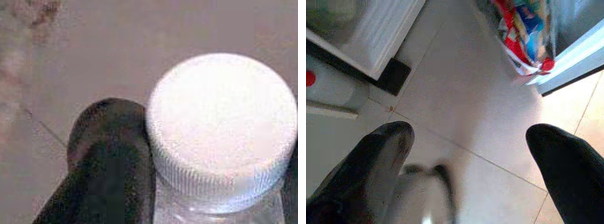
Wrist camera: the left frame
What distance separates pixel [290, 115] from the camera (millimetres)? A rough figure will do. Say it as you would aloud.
eighty-six millimetres
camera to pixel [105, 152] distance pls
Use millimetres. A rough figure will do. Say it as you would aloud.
seventy-seven millimetres
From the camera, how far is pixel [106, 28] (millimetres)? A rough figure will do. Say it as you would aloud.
six hundred eighty-seven millimetres
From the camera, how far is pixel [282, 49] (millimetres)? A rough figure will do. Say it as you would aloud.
six hundred seventeen millimetres
